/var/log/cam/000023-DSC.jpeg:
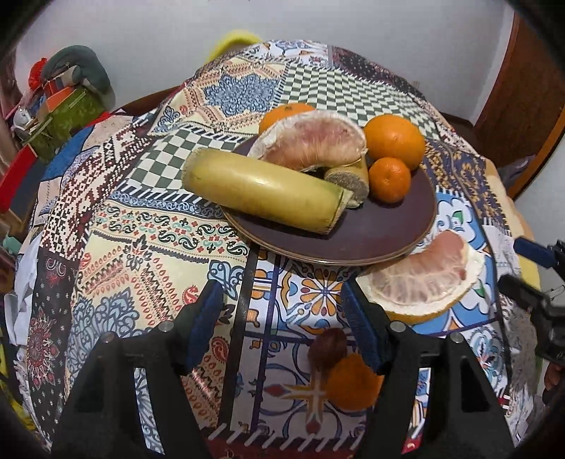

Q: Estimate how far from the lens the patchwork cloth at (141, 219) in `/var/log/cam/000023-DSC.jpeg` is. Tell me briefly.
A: Maybe 153mm.
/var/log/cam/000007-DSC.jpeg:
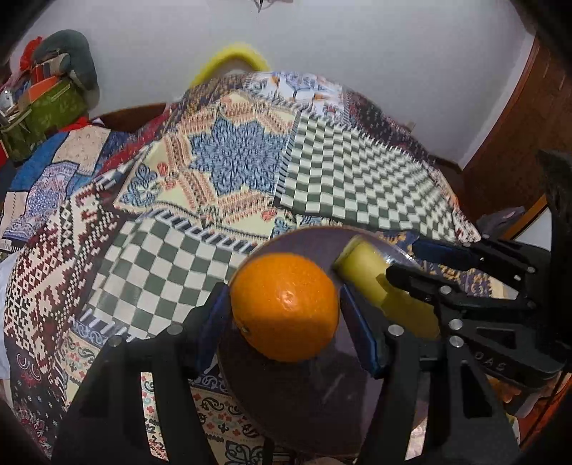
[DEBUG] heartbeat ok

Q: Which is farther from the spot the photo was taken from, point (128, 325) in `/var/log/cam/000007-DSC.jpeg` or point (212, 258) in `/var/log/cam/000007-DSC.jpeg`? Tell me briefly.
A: Point (212, 258) in `/var/log/cam/000007-DSC.jpeg` is further away.
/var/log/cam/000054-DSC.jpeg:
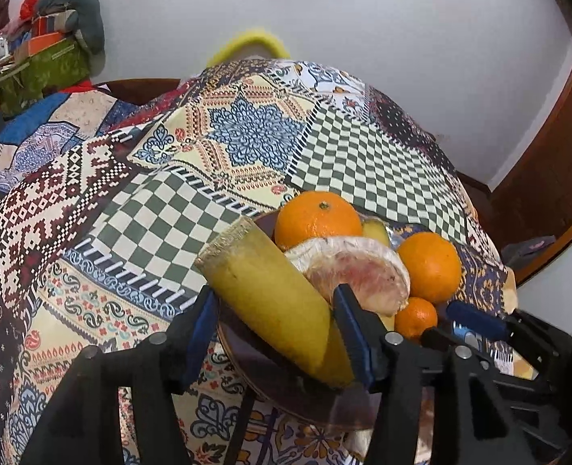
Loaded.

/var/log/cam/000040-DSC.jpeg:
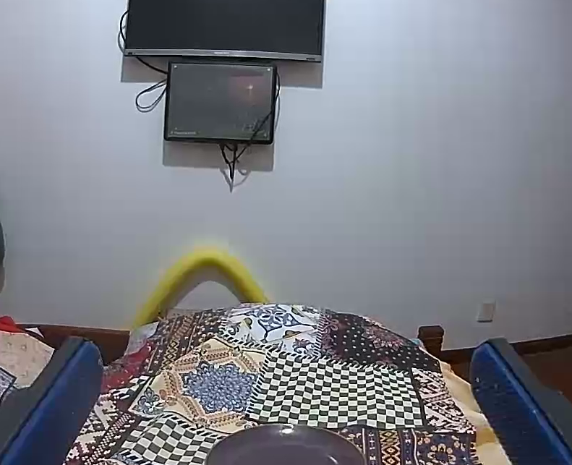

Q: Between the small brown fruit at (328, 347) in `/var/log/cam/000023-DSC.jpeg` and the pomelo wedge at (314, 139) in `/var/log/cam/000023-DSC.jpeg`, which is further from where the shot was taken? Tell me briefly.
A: The more distant is the pomelo wedge.
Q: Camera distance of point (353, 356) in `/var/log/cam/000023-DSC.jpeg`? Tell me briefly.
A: The depth is 99mm.
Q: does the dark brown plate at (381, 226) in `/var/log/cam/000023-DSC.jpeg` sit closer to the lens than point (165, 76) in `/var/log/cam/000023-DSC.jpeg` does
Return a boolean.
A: True
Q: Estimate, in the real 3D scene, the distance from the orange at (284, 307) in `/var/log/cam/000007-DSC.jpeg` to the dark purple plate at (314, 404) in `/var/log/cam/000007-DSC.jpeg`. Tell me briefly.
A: Somewhere around 84mm.
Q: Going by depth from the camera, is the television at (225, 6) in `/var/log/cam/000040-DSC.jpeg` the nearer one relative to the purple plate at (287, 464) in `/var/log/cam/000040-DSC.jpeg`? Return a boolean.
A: False
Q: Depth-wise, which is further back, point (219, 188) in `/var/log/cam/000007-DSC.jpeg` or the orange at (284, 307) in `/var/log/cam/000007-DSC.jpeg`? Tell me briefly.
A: Point (219, 188) in `/var/log/cam/000007-DSC.jpeg` is the more distant one.
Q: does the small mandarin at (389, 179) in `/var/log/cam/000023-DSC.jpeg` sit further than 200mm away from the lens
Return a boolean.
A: False
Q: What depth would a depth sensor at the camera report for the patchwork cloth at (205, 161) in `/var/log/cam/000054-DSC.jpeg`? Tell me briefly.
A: 230mm, roughly.
